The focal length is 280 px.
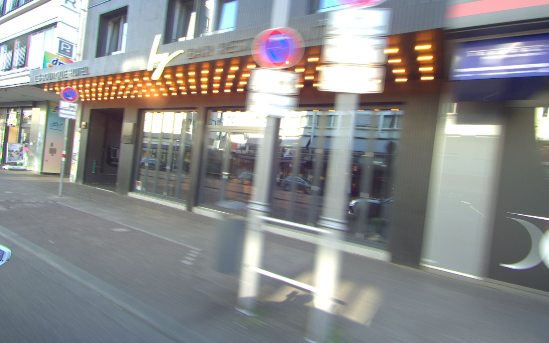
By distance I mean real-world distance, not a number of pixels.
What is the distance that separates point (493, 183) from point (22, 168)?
1900 cm

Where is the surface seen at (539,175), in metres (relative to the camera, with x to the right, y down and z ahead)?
(4.13, -0.06, 4.43)

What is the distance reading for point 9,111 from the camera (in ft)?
52.2

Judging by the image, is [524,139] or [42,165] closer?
[524,139]

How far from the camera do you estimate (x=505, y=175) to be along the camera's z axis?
460cm

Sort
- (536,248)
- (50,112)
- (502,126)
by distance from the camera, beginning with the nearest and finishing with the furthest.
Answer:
(536,248)
(502,126)
(50,112)

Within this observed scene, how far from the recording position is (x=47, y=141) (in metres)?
13.2

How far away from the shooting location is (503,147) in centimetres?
466

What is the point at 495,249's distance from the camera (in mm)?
4633

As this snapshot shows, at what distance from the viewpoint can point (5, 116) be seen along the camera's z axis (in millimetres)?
16103

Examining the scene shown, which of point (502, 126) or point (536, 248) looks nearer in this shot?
point (536, 248)

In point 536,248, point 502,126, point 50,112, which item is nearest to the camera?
point 536,248

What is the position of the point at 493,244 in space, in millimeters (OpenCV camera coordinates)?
(3582, 1039, 4636)

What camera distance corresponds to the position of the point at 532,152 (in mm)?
4438

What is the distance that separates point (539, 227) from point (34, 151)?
732 inches

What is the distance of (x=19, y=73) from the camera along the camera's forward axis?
15.4 m

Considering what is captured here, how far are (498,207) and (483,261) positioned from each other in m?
0.90

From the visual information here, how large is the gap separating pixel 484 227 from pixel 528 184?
2.96 feet

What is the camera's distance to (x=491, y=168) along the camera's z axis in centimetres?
472

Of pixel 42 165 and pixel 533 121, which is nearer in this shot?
pixel 533 121

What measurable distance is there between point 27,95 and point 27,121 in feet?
16.5

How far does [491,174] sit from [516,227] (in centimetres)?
88

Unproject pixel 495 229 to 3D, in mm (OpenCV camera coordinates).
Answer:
(3620, 800, 4646)
